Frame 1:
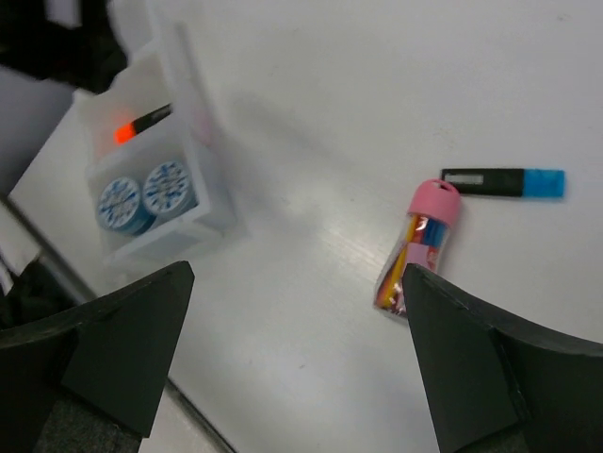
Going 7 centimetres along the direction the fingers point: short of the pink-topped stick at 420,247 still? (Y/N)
Y
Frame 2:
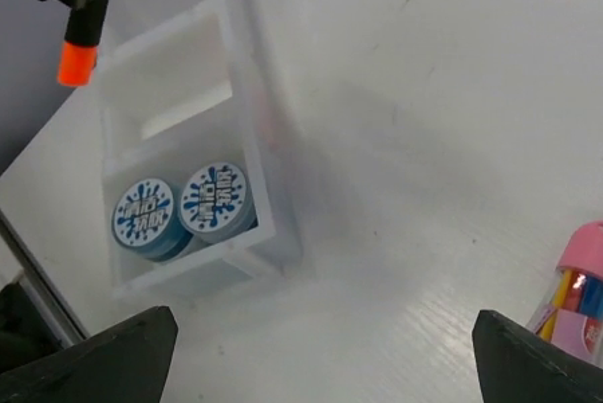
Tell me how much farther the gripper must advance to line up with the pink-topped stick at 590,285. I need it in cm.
roughly 11.2 centimetres
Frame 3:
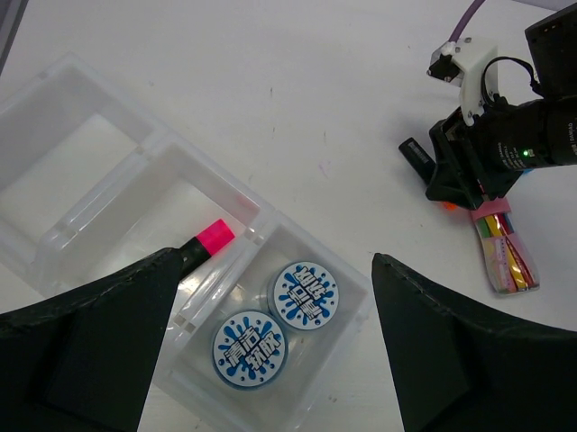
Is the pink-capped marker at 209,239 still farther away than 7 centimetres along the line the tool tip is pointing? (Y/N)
Y
